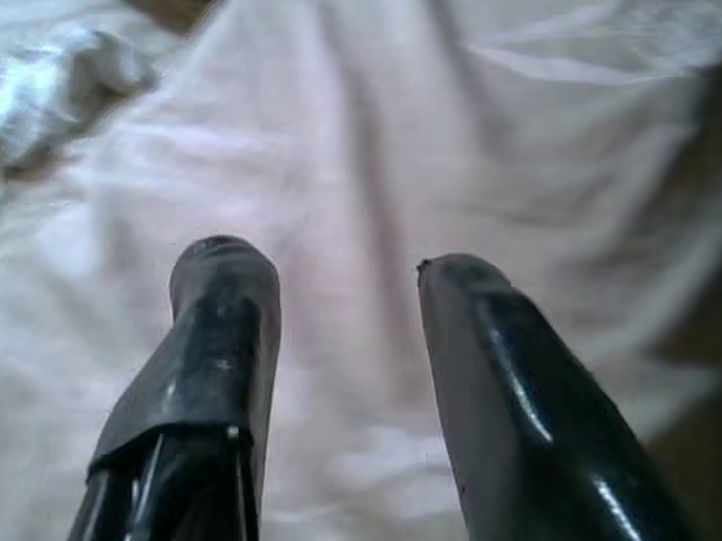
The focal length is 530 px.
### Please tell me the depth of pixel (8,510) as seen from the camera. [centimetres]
I'd estimate 19 centimetres.

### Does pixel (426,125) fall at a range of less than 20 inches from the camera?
yes

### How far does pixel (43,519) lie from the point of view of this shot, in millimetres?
About 187 millimetres.

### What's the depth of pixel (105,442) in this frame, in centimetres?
It's 6 centimetres away.

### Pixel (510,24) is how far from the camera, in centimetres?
It's about 29 centimetres away.

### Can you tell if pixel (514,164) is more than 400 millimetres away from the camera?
no

